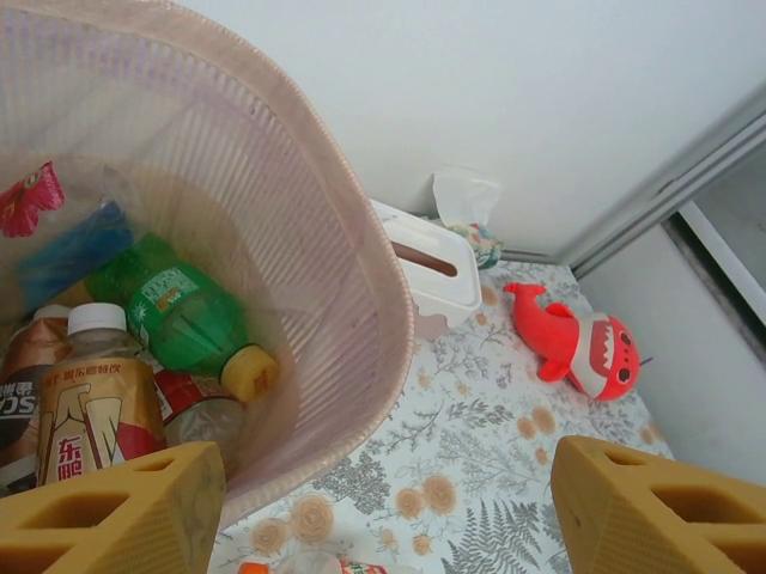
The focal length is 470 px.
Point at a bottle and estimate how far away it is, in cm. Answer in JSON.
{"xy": [184, 317], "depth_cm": 27.9}
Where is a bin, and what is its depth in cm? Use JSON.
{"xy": [141, 86], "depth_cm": 25.6}
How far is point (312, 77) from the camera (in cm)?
47.8
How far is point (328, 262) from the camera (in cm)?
24.4
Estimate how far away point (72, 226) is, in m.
0.270
